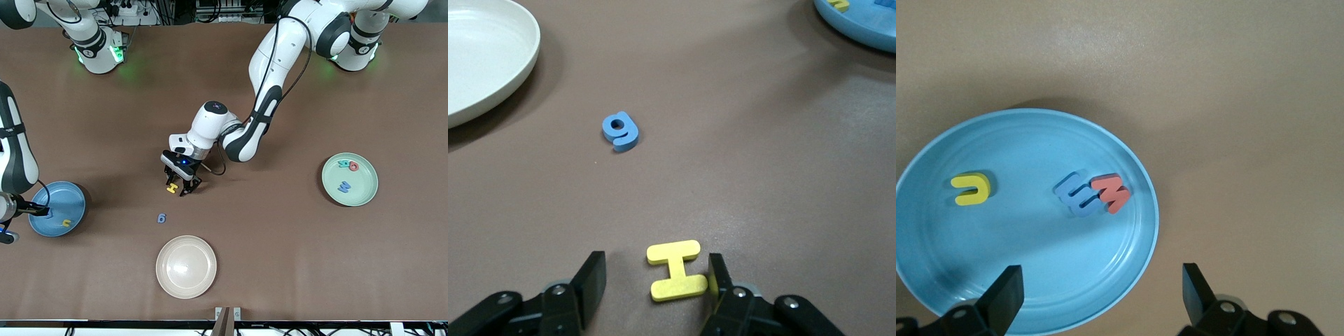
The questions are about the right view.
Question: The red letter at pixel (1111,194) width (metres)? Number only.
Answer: 0.023

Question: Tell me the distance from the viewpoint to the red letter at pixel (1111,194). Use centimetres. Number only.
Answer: 22.6

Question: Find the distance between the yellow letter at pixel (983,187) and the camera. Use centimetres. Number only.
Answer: 20.2

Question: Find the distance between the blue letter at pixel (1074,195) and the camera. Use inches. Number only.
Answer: 8.7

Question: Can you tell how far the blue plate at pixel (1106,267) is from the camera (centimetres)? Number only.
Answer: 25.3

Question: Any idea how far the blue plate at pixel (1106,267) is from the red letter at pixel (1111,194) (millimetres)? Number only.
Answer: 76

